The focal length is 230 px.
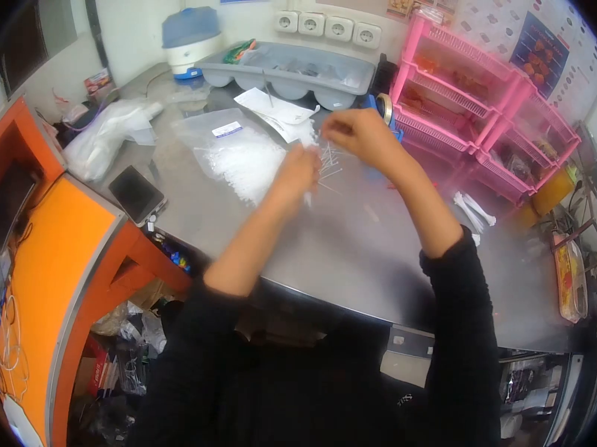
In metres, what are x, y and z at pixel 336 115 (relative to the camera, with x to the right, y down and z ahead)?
(0.049, -0.141, 0.272)

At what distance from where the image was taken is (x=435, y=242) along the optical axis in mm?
247

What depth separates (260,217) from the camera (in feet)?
0.863

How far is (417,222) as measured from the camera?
0.262 metres

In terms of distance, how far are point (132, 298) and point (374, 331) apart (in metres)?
0.876

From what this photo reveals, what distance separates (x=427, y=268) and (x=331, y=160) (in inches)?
10.98

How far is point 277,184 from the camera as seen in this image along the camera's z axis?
0.271 meters

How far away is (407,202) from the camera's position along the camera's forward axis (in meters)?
0.261

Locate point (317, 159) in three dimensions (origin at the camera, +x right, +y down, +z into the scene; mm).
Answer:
(28, -92, 320)

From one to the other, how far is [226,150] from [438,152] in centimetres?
58.4

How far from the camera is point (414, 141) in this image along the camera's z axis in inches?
22.52

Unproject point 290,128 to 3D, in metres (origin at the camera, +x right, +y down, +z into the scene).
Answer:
(-0.018, -0.206, 0.466)

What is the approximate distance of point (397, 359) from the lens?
100.8 cm

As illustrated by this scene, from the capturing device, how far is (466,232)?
9.54 inches

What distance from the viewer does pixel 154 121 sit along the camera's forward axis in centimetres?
49.4
